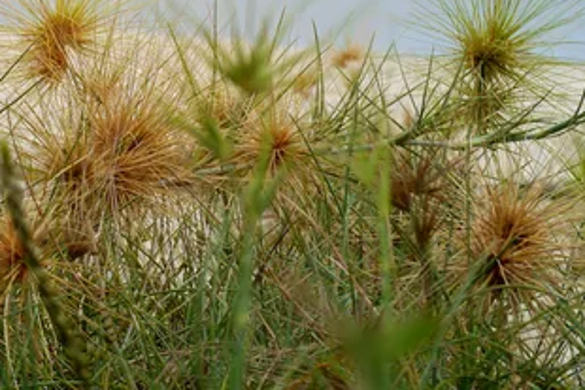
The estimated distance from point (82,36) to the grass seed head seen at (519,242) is 0.62 metres.
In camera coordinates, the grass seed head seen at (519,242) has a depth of 2.11 metres.
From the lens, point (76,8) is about 2.40 metres away.
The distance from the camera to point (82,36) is 2.39 metres.
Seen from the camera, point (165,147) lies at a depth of 2.12 metres.
